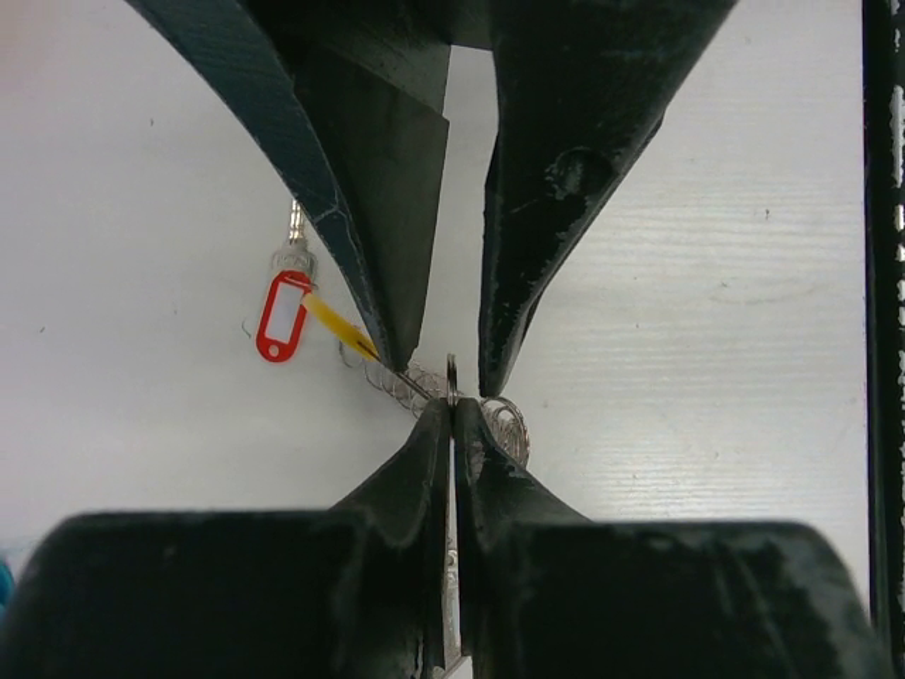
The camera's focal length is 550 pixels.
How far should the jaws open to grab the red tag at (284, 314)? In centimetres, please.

That'd be about 2.2 cm.

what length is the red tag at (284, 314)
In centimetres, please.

That's around 4.9 cm.

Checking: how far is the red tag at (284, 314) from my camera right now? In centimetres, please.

I'd say 28.6 cm.

